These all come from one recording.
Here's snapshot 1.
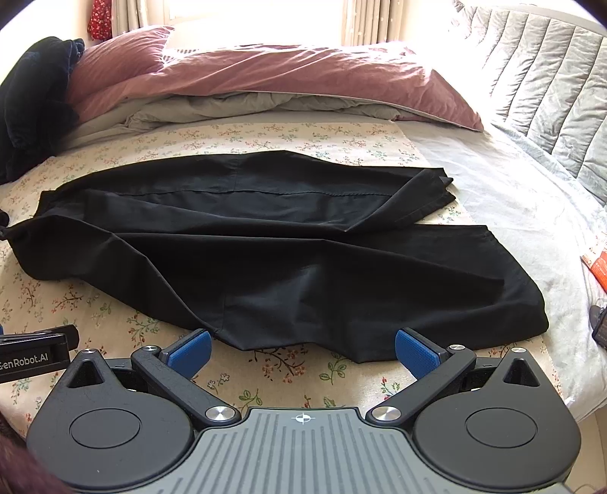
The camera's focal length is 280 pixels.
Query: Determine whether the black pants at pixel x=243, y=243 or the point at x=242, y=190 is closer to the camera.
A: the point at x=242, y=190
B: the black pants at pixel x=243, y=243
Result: B: the black pants at pixel x=243, y=243
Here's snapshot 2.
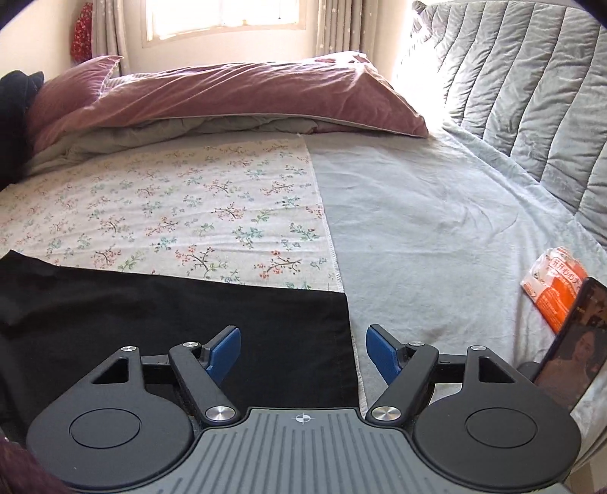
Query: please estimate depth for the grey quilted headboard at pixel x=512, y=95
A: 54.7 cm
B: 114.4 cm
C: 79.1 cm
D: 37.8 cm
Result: A: 54.7 cm
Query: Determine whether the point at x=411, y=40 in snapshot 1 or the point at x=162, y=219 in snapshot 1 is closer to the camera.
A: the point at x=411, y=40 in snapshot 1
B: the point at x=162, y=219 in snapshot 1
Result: B: the point at x=162, y=219 in snapshot 1
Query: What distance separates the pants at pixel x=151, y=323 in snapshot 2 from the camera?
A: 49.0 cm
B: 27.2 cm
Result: B: 27.2 cm
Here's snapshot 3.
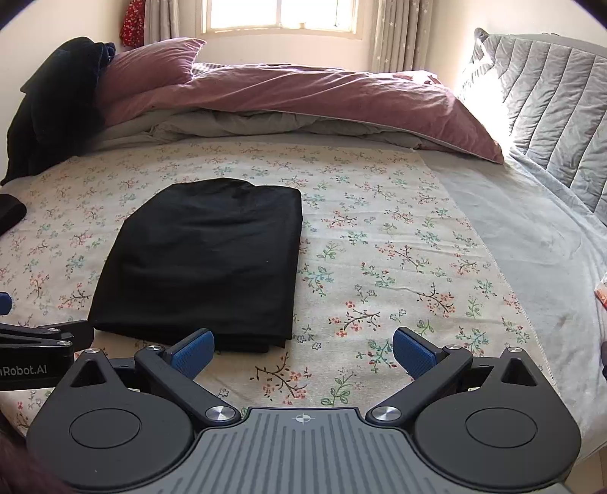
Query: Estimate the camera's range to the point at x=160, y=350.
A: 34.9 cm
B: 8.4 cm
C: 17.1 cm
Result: B: 8.4 cm
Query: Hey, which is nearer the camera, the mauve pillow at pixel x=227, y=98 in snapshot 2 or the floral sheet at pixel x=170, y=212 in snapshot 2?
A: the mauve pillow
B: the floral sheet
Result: B: the floral sheet
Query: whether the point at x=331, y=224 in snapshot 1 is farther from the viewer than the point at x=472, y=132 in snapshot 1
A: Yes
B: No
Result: B: No
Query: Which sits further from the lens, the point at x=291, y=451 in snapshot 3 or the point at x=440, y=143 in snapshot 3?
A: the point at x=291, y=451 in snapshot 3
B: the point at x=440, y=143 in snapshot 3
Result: B: the point at x=440, y=143 in snapshot 3
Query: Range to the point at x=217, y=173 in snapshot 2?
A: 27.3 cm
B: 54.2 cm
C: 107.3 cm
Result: B: 54.2 cm
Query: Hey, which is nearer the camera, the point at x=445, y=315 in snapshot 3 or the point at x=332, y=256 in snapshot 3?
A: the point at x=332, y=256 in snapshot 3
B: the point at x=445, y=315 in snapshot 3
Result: B: the point at x=445, y=315 in snapshot 3
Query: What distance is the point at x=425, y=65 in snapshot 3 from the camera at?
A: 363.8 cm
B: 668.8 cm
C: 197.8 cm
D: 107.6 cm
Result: C: 197.8 cm
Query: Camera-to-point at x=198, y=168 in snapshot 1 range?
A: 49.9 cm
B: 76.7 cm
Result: A: 49.9 cm
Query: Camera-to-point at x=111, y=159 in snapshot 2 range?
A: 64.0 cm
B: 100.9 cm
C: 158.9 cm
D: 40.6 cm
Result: A: 64.0 cm
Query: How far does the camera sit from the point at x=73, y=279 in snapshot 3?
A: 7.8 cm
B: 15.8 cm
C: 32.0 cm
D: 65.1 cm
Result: C: 32.0 cm
